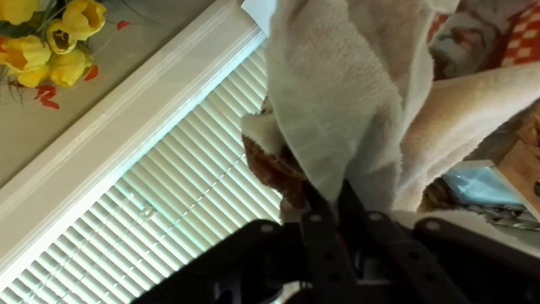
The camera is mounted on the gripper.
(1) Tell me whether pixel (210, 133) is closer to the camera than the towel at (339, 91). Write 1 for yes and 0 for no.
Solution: 0
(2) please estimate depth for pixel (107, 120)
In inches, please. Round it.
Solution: That's 23 inches.
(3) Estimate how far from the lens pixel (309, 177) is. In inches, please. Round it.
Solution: About 6 inches.
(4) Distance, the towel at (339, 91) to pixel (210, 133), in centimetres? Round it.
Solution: Roughly 55 centimetres.
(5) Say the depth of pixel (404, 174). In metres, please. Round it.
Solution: 0.14 metres or so.
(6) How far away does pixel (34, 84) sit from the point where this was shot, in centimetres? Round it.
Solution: That's 50 centimetres.
